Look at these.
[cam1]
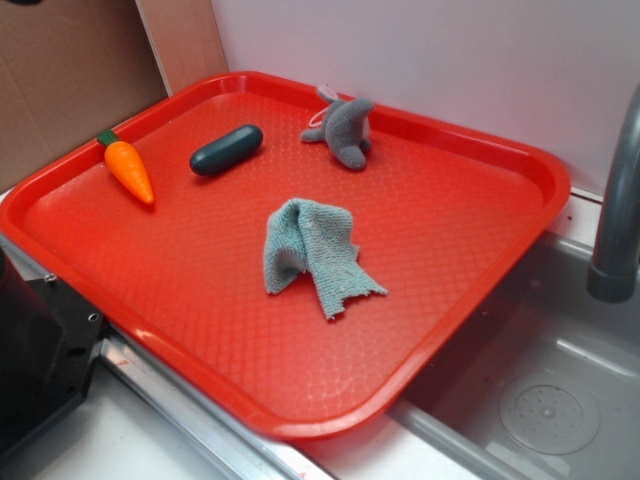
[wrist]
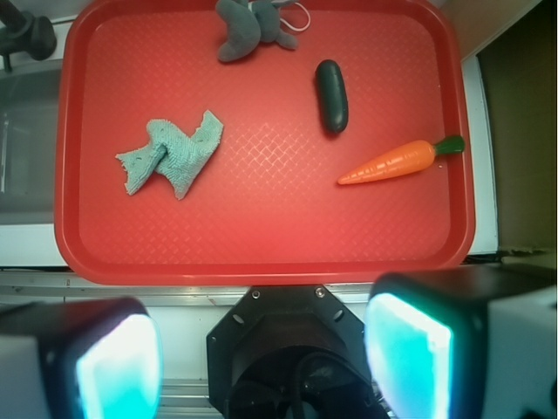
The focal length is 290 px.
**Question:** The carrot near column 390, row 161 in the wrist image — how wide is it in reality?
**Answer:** Just about 2.6 cm.

